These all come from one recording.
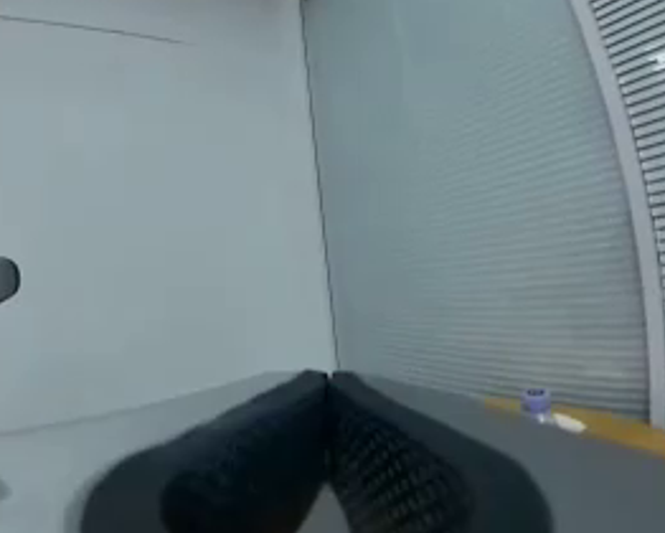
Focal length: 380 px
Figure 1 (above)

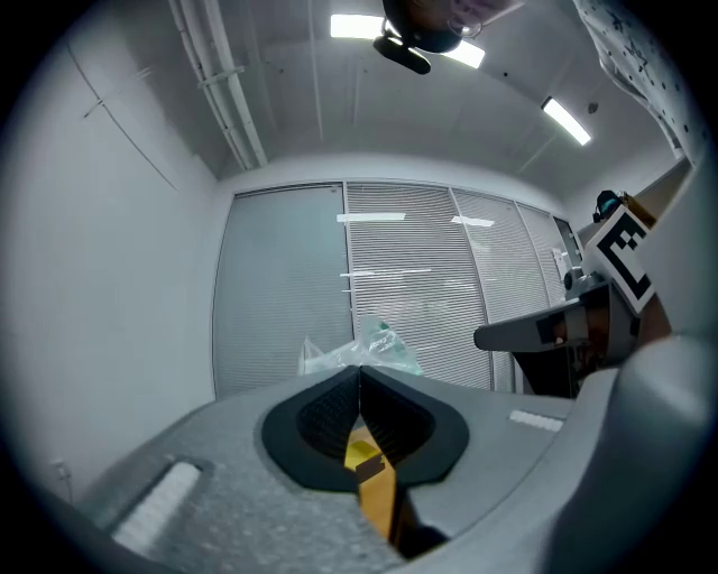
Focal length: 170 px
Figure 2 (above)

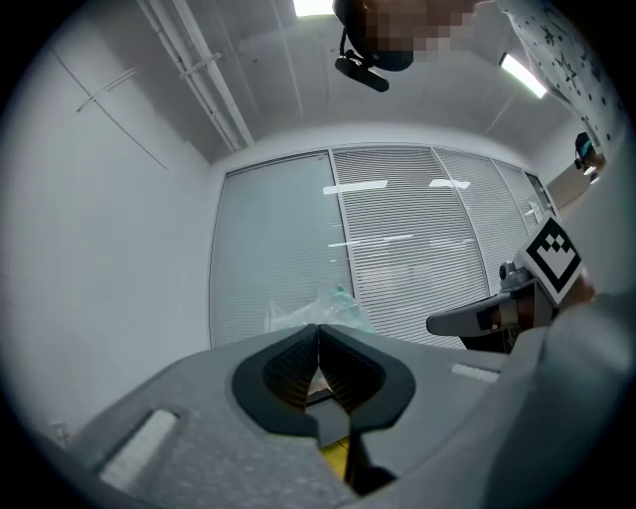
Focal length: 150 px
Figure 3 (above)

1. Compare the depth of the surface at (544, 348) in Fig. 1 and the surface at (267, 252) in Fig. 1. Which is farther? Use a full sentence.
Between the surface at (267, 252) in Fig. 1 and the surface at (544, 348) in Fig. 1, the one that lies farther from the camera is the surface at (267, 252) in Fig. 1.
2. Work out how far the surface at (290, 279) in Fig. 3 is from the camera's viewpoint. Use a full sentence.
From the lens, the surface at (290, 279) in Fig. 3 is about 1.00 metres away.
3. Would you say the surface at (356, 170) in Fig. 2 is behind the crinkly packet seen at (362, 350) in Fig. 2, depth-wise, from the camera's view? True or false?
true
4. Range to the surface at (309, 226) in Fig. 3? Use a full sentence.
The surface at (309, 226) in Fig. 3 sits 1.10 metres from the camera.
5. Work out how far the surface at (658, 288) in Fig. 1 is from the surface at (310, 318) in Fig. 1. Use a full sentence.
The surface at (658, 288) in Fig. 1 and the surface at (310, 318) in Fig. 1 sit about 1.24 metres from each other.
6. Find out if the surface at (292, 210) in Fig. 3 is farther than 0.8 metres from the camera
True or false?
true
